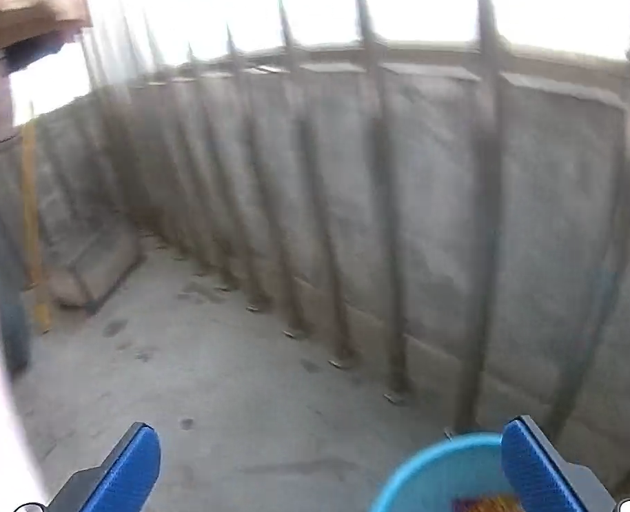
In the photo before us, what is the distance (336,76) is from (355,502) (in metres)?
0.63

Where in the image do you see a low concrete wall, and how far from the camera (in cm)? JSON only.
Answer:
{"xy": [464, 240], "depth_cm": 51.6}

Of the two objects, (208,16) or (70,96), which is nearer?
(208,16)

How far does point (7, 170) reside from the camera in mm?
1287

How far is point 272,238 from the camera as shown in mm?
840

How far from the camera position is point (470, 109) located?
16.32 inches

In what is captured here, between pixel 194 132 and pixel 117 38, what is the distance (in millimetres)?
467

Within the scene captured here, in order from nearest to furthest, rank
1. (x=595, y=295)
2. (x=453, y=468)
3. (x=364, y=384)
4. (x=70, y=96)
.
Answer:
(x=595, y=295)
(x=453, y=468)
(x=364, y=384)
(x=70, y=96)

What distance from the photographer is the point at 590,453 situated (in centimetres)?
58.3

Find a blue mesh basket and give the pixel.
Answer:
(400, 494)

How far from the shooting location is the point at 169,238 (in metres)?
1.44

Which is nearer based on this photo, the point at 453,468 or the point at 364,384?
the point at 453,468

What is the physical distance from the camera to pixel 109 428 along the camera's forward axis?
799mm

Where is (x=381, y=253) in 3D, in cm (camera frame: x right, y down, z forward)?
(10.1, -0.4, 64.5)

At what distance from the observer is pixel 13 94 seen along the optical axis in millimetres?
1050

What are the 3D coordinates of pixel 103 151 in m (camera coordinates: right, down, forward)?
(-0.863, -0.450, 1.559)

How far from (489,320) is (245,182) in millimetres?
556

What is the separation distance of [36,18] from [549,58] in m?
0.91

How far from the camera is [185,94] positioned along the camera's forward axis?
2.911 feet
